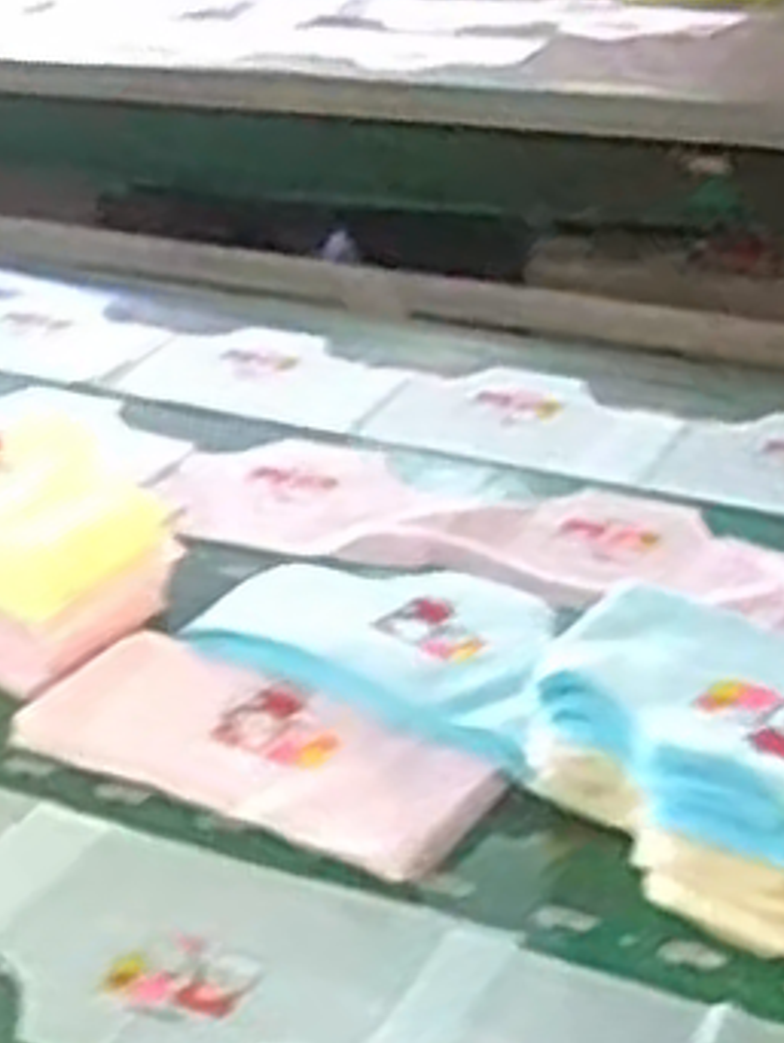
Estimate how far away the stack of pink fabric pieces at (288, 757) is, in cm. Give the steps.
Opposite edges: (58, 681), (474, 829)
Real span ≈ 27.5 cm
Span in the image = √((474 − 58)² + (829 − 681)²) = 442 px
Focal length ≈ 1860 px
Depth = focal length × real span / span in the image = 1860 × 27.5 / 442 = 115.7 cm
